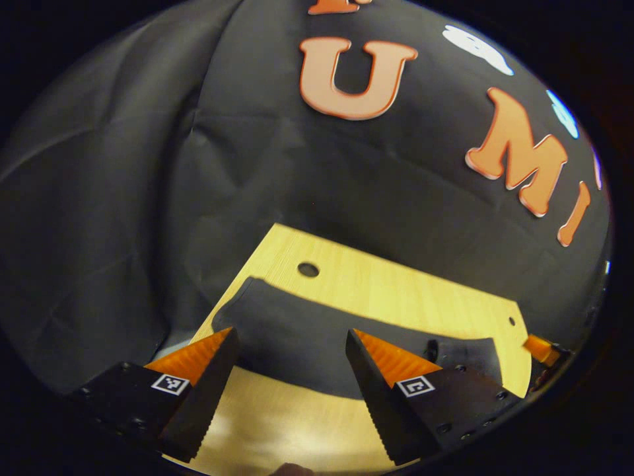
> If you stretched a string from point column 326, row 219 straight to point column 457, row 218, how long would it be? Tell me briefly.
~15.9 inches
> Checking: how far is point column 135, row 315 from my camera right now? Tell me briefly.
Somewhere near 16.0 inches.
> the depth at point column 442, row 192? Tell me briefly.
About 19.3 inches.
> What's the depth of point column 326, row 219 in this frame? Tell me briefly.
Somewhere near 25.4 inches.
